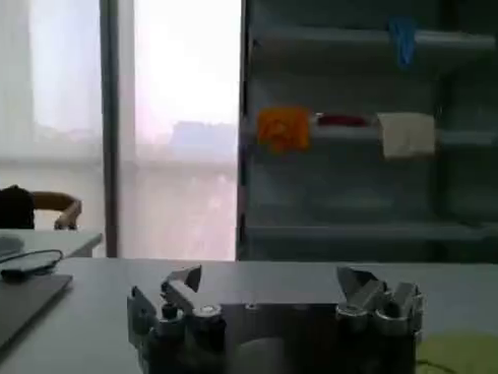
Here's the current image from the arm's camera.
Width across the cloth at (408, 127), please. The true width of the cloth at (408, 127) is 192 mm.
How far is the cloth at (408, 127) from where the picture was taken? The depth at the cloth at (408, 127) is 1194 mm.
